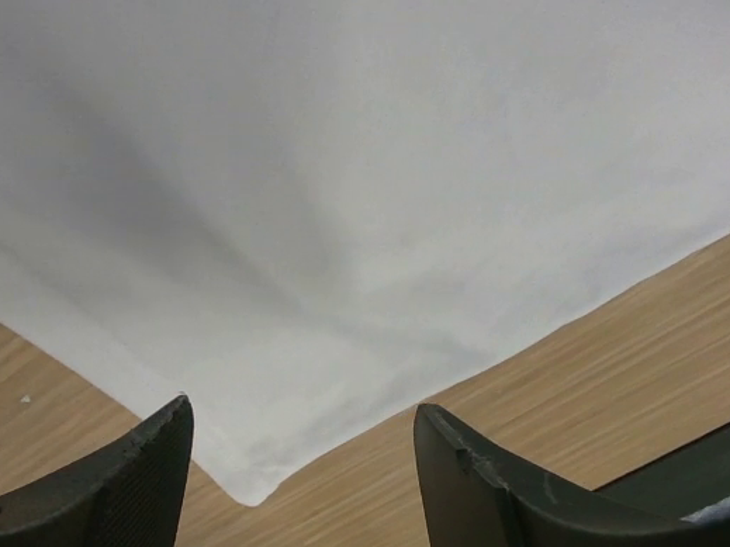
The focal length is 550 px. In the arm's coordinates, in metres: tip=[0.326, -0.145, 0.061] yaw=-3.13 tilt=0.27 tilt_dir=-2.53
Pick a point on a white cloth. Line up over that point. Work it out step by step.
White cloth: pixel (297, 214)
Spot straight below the gripper: (273, 298)
Offset right in the image ≈ 0.008 m
Offset up in the image ≈ 0.031 m
Image right, in the arm's axes = (cos(yaw), sin(yaw)) = (cos(-3.13), sin(-3.13)) = (-1.000, -0.012)
Image up, in the arm's axes = (-sin(yaw), cos(yaw)) = (0.012, -1.000)
Move = offset right * image right + offset up * image up = 0.008 * (-1.000, -0.012) + 0.031 * (0.012, -1.000) = (-0.008, -0.031) m
Target = tip + move = (0.326, -0.145) + (-0.008, -0.031) = (0.318, -0.176) m
Length of the move = sqrt((-0.008)^2 + (-0.031)^2) = 0.032 m
Lined up already (within 0.02 m)? 0.032 >= 0.02, so no
